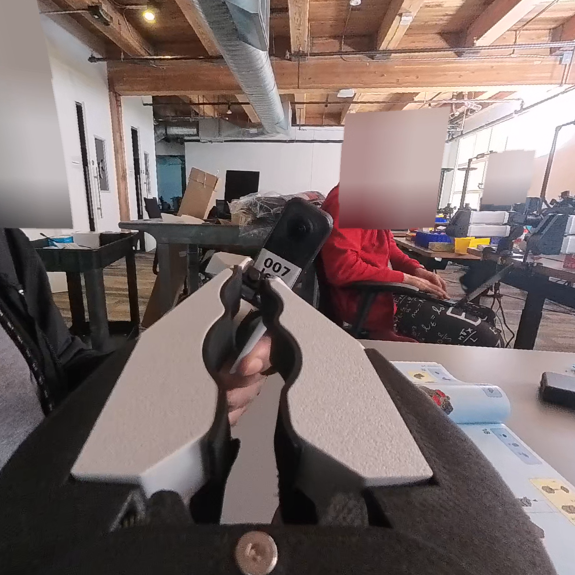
Depth ordering question: the open instruction booklet at (x=548, y=496) in front of the point at (x=440, y=19) relative to the camera? Return a boolean.
Answer:
true
Check whether the distance from the camera to the point at (x=93, y=20) is below 300cm. Return a boolean.
Answer:
false
How far does the point at (x=538, y=276) lie from the point of view of this shot in cm? A rough figure will do.
Answer:
Measured from the camera, the point at (x=538, y=276) is 158cm away.
